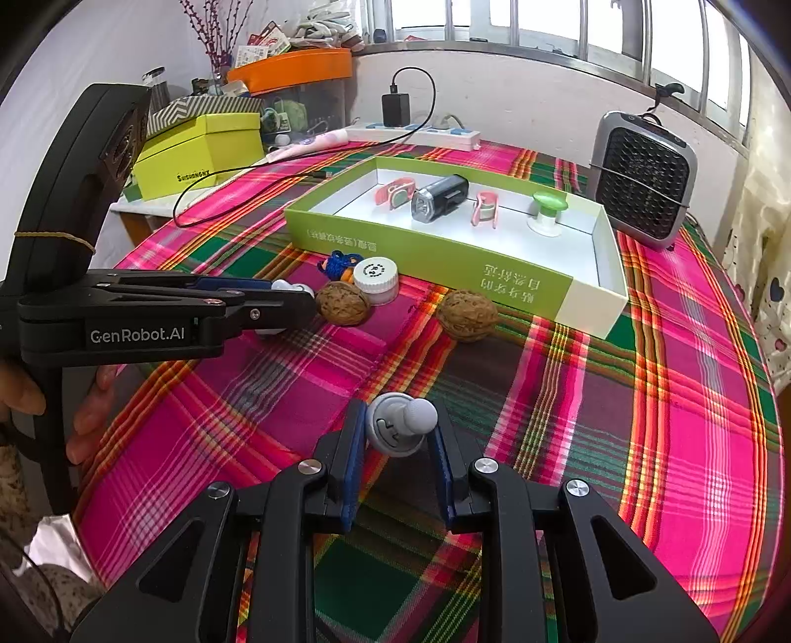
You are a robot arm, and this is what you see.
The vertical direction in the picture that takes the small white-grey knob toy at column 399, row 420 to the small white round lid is up.
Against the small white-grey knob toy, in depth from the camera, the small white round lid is farther.
